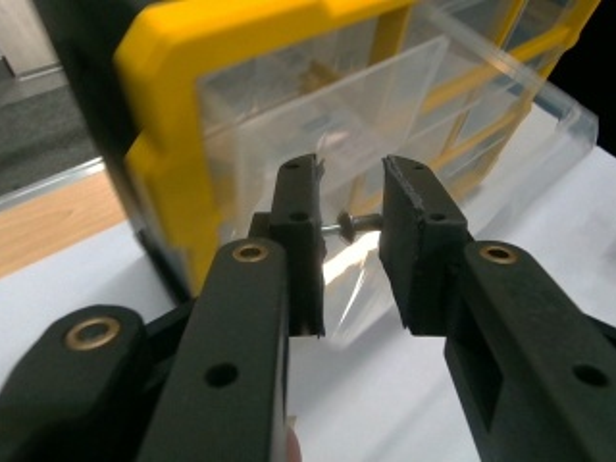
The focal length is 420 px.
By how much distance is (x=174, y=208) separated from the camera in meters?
0.177

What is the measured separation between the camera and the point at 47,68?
161.1cm

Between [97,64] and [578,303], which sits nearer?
[97,64]

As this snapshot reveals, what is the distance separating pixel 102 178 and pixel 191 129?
422 millimetres

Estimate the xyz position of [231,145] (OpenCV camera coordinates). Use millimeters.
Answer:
(-26, -30, 146)

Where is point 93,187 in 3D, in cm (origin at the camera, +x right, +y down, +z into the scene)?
(-25.6, -5.2, 51.0)

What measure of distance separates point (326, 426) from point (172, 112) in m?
0.306

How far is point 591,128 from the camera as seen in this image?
15.6cm

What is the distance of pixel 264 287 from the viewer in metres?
0.071

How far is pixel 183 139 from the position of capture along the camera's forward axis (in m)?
0.153

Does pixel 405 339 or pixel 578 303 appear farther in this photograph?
pixel 578 303

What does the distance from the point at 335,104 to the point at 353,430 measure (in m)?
0.297

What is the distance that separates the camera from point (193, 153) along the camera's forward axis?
161mm

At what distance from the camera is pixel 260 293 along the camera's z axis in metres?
0.069

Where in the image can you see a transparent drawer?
(418, 124)

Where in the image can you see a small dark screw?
(349, 224)

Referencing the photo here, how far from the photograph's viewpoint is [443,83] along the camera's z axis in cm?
20.0

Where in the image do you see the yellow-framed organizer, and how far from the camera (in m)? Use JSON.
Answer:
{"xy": [168, 58], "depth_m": 0.126}

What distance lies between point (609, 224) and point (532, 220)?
0.109m
